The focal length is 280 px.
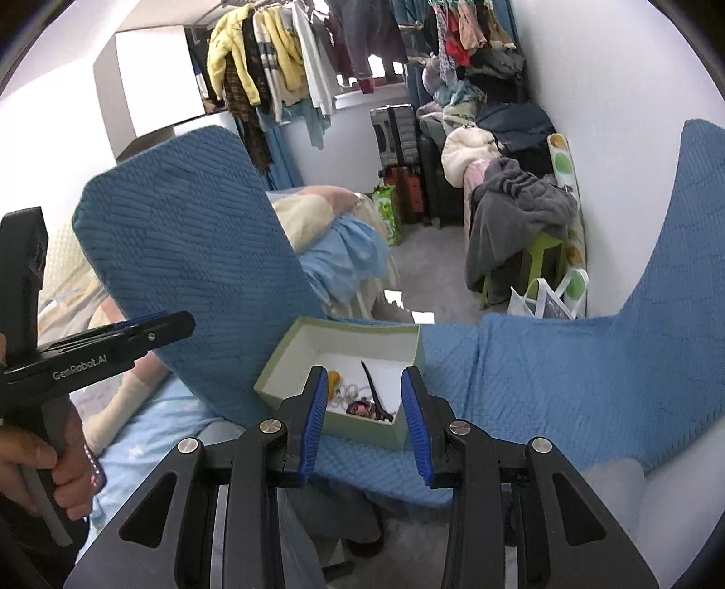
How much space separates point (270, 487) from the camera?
0.058m

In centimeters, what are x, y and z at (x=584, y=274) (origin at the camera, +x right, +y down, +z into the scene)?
(62.1, -7.4, 58.3)

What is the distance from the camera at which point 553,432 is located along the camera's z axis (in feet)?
1.096

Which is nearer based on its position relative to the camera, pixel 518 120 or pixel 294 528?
pixel 294 528

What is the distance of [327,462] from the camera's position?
15.67 inches

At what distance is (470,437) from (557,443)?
41.8 cm

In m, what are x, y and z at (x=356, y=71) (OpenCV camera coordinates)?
(-0.018, -1.125, 1.014)

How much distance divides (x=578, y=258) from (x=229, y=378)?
1111 mm

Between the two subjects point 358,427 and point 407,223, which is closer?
point 358,427

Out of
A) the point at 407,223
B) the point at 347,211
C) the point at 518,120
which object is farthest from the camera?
the point at 407,223

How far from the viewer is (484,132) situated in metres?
1.029

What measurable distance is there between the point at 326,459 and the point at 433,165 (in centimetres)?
160.5

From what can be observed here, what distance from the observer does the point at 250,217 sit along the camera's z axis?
1.505 ft

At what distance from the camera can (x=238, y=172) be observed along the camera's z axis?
1.398ft

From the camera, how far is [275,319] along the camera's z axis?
51.5cm

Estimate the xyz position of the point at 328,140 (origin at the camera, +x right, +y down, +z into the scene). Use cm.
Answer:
(-27.9, -143.7, 217.0)

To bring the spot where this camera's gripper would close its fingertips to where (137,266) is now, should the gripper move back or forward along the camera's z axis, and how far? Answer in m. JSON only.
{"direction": "forward", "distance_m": 0.148}

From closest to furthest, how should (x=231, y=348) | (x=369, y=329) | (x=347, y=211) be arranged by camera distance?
(x=231, y=348) < (x=369, y=329) < (x=347, y=211)

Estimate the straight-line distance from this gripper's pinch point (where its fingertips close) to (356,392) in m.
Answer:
0.392

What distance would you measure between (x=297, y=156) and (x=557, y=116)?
2.216 m

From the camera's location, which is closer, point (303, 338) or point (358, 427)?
point (358, 427)

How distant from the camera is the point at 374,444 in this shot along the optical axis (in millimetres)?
402

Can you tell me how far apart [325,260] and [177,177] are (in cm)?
42.9

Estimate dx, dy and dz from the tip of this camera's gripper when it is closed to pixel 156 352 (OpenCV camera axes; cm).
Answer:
(-28.2, 3.3, 17.4)

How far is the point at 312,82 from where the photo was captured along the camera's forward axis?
102.1 cm

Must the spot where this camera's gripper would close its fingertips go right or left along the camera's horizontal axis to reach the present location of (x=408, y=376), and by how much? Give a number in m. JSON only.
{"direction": "right", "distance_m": 0.019}

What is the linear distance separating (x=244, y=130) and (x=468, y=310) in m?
1.712
